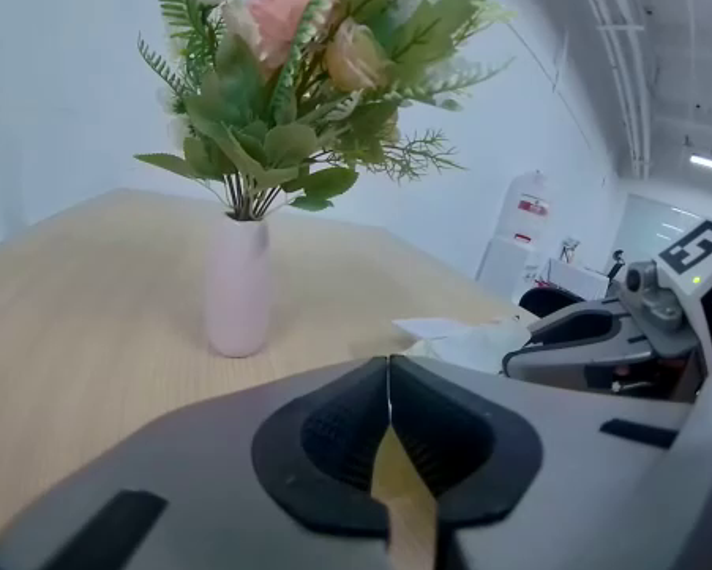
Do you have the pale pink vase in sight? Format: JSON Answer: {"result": true}
